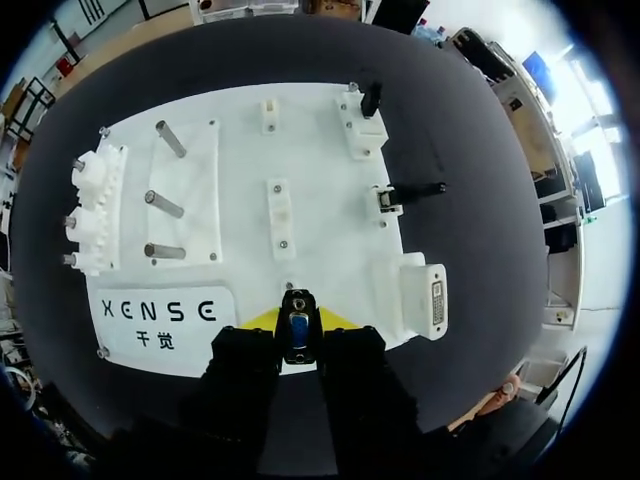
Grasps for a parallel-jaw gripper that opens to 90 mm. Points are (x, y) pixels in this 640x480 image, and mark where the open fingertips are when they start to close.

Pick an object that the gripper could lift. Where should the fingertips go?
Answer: [[248, 116], [292, 118]]

